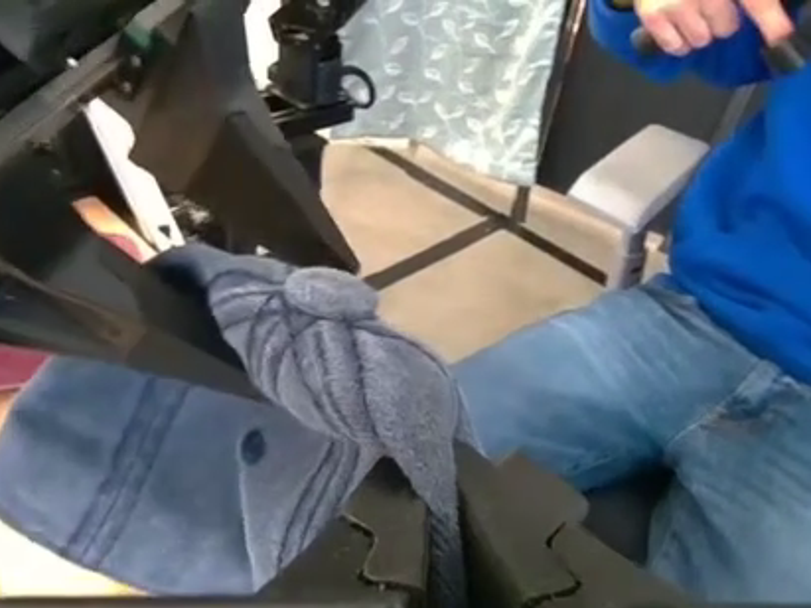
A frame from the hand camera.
<question>What side-to-side motion aligns the claw with the brim at (125,492)?</question>
<answer>7.8 cm to the left to line up with the brim at (125,492).</answer>
<question>Using the camera on my hand, how far up or down is the brim at (125,492) from where I point?</question>
<answer>That's 3.4 cm down, gripper frame.</answer>
<question>Would the hand remain short of the brim at (125,492) following a 3 cm forward move along its axis? Reply YES or NO.</question>
<answer>YES</answer>
